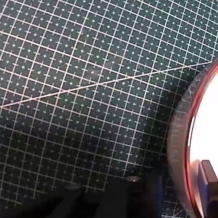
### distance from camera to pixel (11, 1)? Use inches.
6.0 inches

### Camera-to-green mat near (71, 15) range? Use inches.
6.4 inches

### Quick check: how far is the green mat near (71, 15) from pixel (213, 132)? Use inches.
4.2 inches

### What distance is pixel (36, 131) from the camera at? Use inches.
6.2 inches

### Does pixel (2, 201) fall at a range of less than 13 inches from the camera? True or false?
True

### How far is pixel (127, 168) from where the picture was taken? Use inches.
6.6 inches

